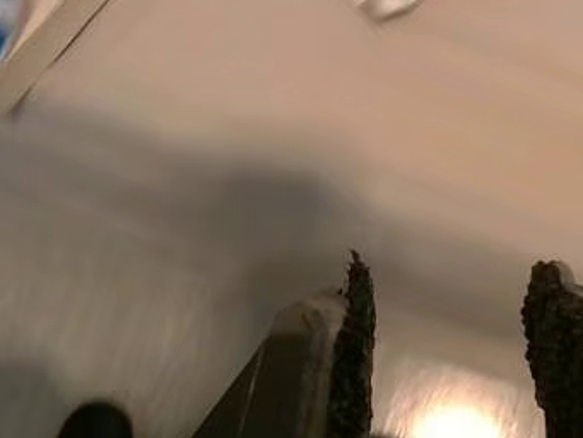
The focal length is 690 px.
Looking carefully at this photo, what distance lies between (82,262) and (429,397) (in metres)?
0.363

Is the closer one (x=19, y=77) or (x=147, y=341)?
(x=19, y=77)

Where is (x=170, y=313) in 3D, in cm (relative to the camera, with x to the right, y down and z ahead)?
(-11.6, 9.3, 69.7)

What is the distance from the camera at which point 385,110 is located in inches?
9.37

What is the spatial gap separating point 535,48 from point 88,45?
0.156m

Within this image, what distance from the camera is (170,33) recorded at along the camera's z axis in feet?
0.825

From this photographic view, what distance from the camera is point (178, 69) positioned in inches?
9.86

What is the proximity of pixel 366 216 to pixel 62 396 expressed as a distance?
54.6cm

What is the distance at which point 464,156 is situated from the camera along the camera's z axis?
0.233m

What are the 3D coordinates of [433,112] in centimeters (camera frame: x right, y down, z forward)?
(4.9, -3.7, 23.5)

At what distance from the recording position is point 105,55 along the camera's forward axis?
0.838ft

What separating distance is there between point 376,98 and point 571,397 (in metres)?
0.171

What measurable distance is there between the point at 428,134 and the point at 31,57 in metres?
0.139

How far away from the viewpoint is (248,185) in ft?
0.864

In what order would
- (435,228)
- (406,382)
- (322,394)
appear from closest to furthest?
(322,394), (435,228), (406,382)

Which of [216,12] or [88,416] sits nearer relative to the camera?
[216,12]

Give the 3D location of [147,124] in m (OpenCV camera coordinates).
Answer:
(-0.050, -0.033, 0.257)

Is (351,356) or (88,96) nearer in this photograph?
(351,356)

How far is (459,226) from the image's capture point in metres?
0.237

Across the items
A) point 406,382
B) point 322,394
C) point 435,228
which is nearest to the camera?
point 322,394

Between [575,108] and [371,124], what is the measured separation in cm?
7.0

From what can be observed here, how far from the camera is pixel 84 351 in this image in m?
0.711

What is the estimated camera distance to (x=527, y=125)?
0.755 ft
